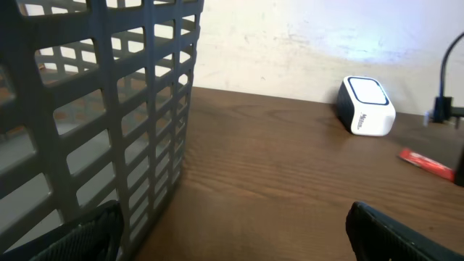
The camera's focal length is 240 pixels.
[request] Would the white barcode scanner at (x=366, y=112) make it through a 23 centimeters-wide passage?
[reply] yes
